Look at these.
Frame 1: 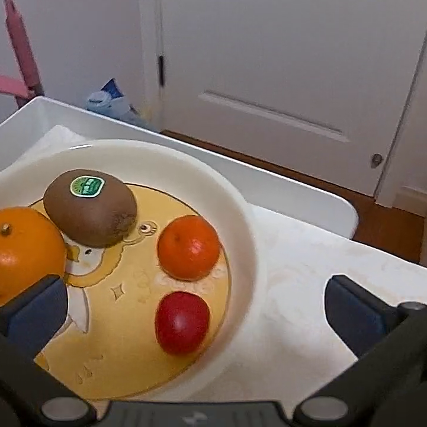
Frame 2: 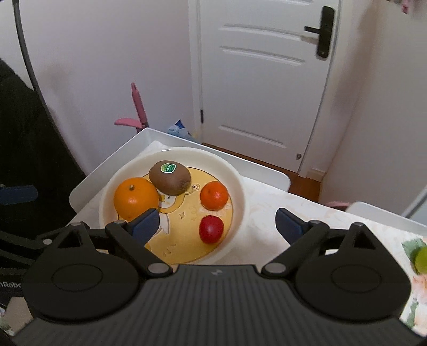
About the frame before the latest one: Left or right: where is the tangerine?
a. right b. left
b. left
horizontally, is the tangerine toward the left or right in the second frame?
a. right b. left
b. left
